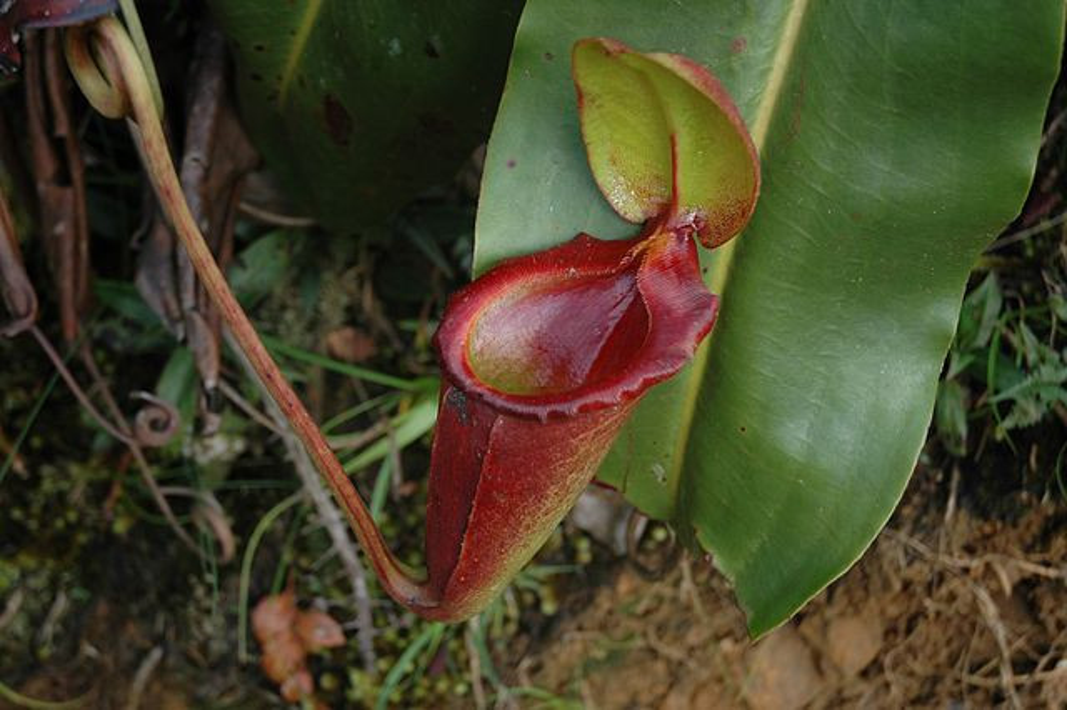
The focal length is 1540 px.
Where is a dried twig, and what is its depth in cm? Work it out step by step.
Position in the image: (327, 520)
Endpoints: (227, 334), (374, 670)
Span in pixels = √((374 - 227)² + (670 - 334)²) = 367 px
Actual span ≈ 16.2 cm
Depth = focal length × actual span / span in pixels = 1540 × 16.2 / 367 = 68.0 cm
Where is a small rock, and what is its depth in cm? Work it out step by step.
Position in the image: (854, 642)
Endpoints: (841, 670), (871, 612)
Span in pixels = √((871 - 841)² + (670 - 612)²) = 65 px
Actual span ≈ 2.8 cm
Depth = focal length × actual span / span in pixels = 1540 × 2.8 / 65 = 66.3 cm
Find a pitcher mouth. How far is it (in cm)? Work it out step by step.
Position in the image: (579, 325)
Endpoints: (442, 362), (706, 289)
Span in pixels = √((706 - 442)² + (362 - 289)²) = 274 px
Actual span ≈ 8.4 cm
Depth = focal length × actual span / span in pixels = 1540 × 8.4 / 274 = 47.2 cm
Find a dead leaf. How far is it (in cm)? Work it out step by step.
Position in the image: (292, 642)
Endpoints: (284, 592), (302, 699)
Span in pixels = √((302 - 284)² + (699 - 592)²) = 109 px
Actual span ≈ 5.0 cm
Depth = focal length × actual span / span in pixels = 1540 × 5.0 / 109 = 70.6 cm
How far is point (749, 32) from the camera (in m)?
0.472
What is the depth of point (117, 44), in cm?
46.2
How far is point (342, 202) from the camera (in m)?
0.599
